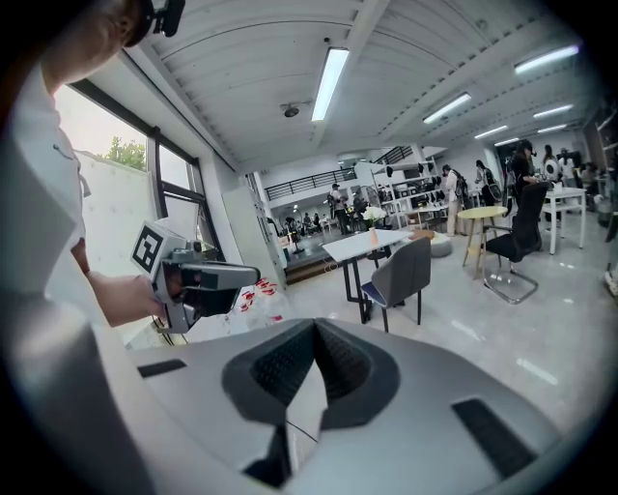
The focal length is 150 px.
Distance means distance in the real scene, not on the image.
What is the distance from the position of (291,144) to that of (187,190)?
246.6cm

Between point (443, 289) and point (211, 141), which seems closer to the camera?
point (443, 289)

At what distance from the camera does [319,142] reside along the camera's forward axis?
279.0 centimetres

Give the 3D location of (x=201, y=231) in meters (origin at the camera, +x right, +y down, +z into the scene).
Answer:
(-1.618, -0.194, 1.764)

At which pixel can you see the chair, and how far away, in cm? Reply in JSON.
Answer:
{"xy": [401, 276], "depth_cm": 74.9}

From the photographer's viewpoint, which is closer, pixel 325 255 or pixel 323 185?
pixel 325 255

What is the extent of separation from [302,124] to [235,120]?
48.59 inches

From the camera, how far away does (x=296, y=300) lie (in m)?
2.16

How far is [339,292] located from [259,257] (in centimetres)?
127.3

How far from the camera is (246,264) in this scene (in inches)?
80.34

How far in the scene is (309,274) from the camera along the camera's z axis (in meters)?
2.92

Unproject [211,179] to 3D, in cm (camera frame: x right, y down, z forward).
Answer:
(-153.7, -98.3, 180.1)

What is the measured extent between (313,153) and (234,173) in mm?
1868

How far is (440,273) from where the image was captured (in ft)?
5.13

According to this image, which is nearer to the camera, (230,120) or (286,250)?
(230,120)

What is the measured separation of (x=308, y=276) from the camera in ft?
9.59

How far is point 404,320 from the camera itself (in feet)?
3.71

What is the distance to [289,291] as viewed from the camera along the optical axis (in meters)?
2.53
